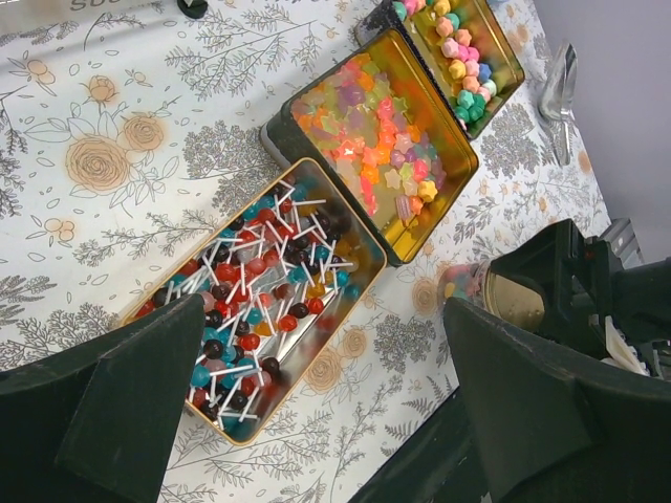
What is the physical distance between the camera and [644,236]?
0.747 meters

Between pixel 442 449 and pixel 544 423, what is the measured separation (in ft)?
1.283

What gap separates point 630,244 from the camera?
74.9 centimetres

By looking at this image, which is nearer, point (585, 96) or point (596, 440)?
point (596, 440)

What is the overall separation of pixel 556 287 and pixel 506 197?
0.930 feet

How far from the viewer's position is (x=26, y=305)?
25.2 cm

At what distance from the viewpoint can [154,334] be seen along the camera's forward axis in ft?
0.356

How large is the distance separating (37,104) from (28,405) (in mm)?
280

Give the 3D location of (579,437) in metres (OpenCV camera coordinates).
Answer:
(0.044, 0.032, 0.070)

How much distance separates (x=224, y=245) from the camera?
31.3 centimetres

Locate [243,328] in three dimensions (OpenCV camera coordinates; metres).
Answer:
(-0.064, 0.056, 0.313)

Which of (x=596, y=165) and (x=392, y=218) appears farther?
(x=596, y=165)

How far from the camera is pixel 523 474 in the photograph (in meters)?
0.090

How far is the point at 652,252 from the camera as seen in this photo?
74.9cm

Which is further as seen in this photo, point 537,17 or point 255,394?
point 537,17

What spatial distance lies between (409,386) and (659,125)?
0.616m

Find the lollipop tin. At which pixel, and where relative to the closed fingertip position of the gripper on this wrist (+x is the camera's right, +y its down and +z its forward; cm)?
(263, 294), offset (-4.9, 1.3, 17.6)

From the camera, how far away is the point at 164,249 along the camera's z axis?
11.86 inches
